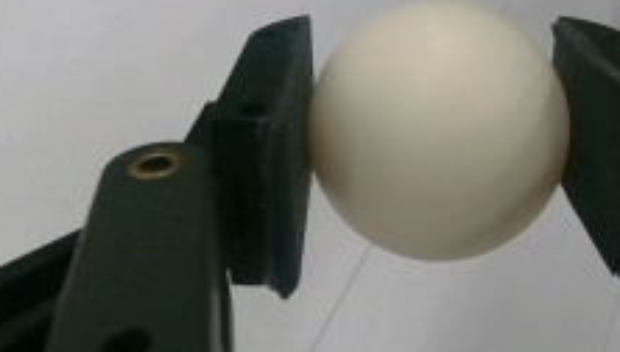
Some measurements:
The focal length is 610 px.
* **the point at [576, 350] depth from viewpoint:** 21.1 cm
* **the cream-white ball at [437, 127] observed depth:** 9.2 cm
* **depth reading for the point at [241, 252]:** 9.1 cm
